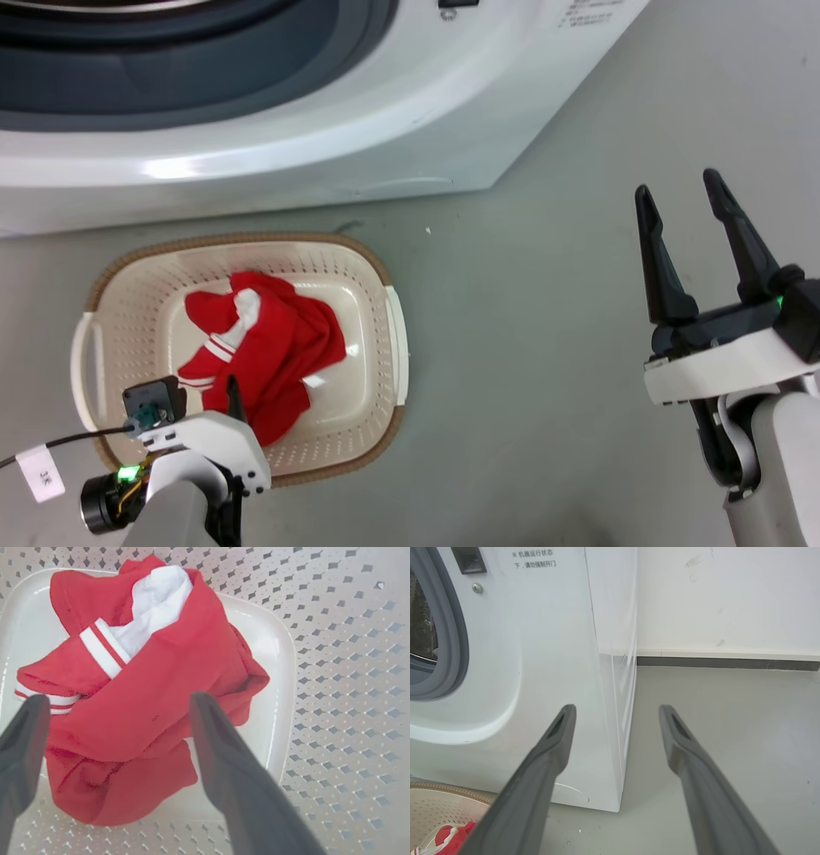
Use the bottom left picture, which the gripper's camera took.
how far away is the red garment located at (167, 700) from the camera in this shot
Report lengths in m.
0.221 m
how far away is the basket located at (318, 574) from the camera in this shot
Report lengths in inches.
10.4 in
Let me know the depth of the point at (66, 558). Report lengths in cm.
26.4 cm
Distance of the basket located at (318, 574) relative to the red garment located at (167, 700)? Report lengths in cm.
14.0 cm
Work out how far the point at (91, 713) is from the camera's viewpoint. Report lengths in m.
0.211 m
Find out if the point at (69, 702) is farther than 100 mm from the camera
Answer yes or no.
Yes
